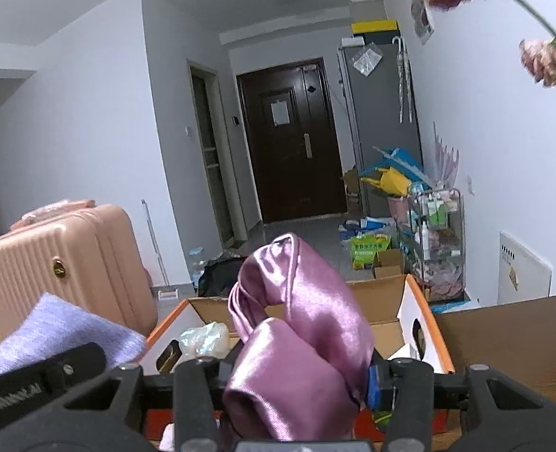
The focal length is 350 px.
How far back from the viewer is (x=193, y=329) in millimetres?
446

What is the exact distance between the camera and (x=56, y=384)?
0.132 metres

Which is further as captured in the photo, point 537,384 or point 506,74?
point 506,74

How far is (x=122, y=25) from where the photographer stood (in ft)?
7.878

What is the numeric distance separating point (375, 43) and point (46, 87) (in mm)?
2989

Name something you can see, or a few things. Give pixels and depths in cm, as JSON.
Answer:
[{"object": "lilac pouch", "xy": [62, 332], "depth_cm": 17.1}, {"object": "open orange-and-white cardboard box", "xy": [424, 336], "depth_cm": 32.9}, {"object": "wooden table", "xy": [541, 374], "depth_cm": 27.4}, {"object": "shiny pink satin cloth", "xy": [304, 346], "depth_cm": 9.7}]

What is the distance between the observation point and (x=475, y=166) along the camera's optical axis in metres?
1.441

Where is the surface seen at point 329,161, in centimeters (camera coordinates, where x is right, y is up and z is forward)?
(67.1, 85.6, 458.2)

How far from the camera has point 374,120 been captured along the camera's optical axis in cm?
270.4

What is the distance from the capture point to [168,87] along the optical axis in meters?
2.790

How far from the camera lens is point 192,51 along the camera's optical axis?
10.858 feet

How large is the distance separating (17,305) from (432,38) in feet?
6.986

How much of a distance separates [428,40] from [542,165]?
1.341 metres

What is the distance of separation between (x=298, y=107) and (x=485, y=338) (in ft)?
14.594

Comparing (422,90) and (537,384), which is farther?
(422,90)

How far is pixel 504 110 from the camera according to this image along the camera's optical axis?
1.021 meters

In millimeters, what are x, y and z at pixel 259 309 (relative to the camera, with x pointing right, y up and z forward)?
(-7, -32, 136)

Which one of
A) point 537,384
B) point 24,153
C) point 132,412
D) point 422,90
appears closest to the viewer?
point 132,412
